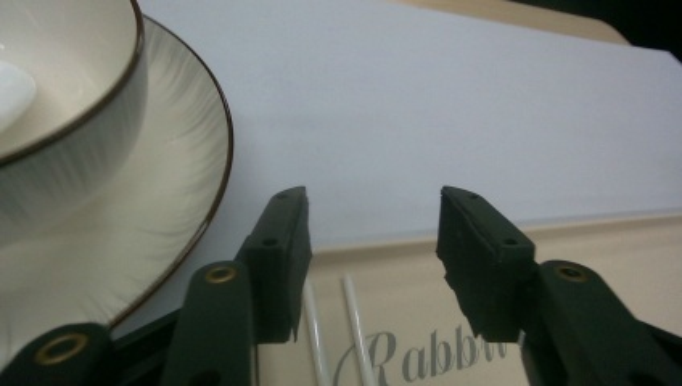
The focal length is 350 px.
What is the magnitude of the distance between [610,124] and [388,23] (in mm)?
222

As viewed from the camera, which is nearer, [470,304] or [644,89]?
[470,304]

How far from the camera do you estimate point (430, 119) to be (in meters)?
0.243

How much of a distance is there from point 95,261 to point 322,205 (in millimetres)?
98

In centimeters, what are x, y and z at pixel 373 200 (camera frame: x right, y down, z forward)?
(1.8, 0.4, 19.1)

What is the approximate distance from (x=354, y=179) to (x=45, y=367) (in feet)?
0.517

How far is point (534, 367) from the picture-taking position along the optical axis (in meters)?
0.066

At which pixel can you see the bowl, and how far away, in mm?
[65, 79], 153 mm

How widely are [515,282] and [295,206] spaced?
5.4cm

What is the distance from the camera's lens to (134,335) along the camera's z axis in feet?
0.205

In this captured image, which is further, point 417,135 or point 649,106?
point 649,106

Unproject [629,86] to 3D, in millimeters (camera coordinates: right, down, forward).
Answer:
(310, -115, 373)

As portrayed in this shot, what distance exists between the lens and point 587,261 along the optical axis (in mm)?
206

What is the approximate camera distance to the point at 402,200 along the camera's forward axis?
0.647ft

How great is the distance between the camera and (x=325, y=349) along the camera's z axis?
137 millimetres

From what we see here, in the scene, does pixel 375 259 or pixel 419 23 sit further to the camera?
pixel 419 23

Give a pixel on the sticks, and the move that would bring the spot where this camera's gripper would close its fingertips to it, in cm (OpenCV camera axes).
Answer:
[354,320], offset (-0.4, 4.6, 3.3)

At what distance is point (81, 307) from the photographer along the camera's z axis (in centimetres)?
11.3

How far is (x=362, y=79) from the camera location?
24.5 centimetres
